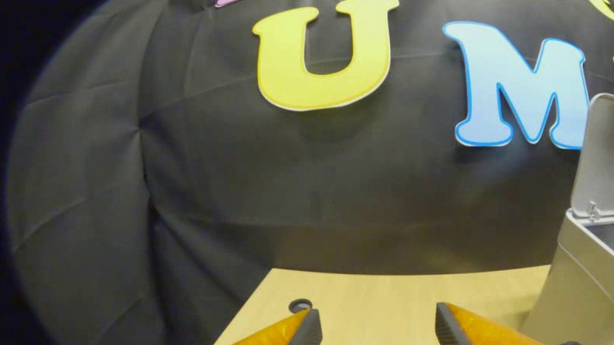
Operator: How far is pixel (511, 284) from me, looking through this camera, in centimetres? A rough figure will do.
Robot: About 35 centimetres.
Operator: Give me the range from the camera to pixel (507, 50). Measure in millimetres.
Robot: About 332 millimetres.
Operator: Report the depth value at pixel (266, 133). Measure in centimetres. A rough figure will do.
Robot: About 55 centimetres.
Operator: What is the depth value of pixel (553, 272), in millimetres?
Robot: About 192 millimetres.
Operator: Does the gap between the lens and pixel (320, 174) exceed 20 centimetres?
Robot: Yep.
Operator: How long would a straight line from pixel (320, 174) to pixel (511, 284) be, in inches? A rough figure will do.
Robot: About 21 inches.
